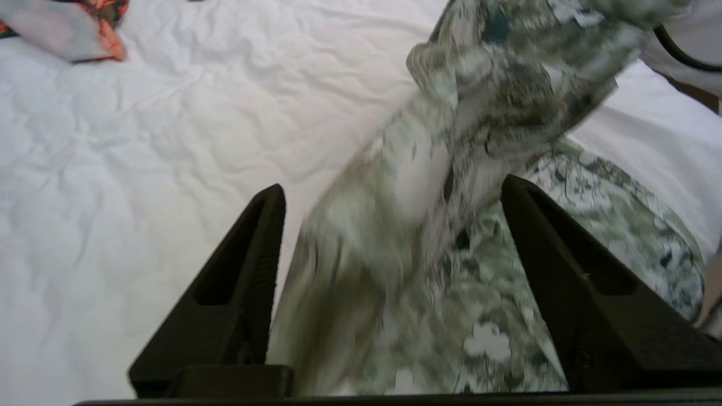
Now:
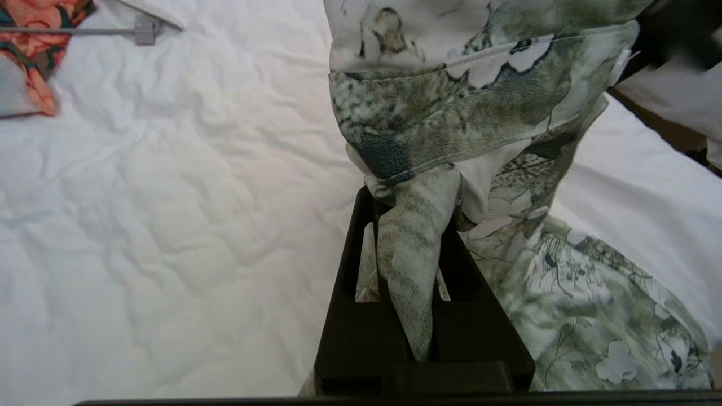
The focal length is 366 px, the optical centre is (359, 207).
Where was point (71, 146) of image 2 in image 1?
[140, 85]
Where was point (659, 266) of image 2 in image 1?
[660, 187]
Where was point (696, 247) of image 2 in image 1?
[695, 172]
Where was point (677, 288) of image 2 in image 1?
[675, 205]
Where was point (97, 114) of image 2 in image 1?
[159, 59]
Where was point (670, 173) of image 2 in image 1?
[676, 110]
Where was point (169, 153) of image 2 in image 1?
[224, 91]
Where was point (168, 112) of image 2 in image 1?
[221, 57]
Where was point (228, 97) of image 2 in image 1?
[272, 45]
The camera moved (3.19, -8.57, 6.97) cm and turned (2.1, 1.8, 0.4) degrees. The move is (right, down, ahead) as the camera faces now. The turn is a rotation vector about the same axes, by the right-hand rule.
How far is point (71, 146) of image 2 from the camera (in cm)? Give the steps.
Match in image 1: (140, 85)
Lens distortion: small
Without the rotation = (140, 85) rotated by (-2.1, -1.8, -0.4) degrees = (126, 99)
Shift in x = 126 - 71 = 55 px
Pixels from centre = 126 - 359 = -233 px
Depth = (focal length * move right - pixels from centre * move ahead) / shift = (366 * 3.19 - (-233) * 6.97) / 55 = (1167.54 - (-1624.01)) / 55 = 2791.55 / 55 = 50.8 cm
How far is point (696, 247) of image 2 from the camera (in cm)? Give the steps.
Match in image 1: (695, 172)
Lens distortion: too large to triangulate
Estimated depth ≈ 45.8 cm
